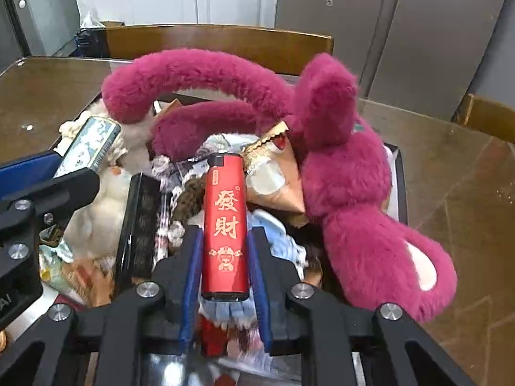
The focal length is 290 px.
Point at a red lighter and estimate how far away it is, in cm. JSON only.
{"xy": [225, 260], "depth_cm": 11.5}
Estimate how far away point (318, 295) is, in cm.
7.6
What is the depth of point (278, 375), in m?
0.147
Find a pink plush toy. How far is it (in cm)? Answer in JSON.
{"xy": [381, 260], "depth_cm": 12.0}
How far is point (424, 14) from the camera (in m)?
0.803
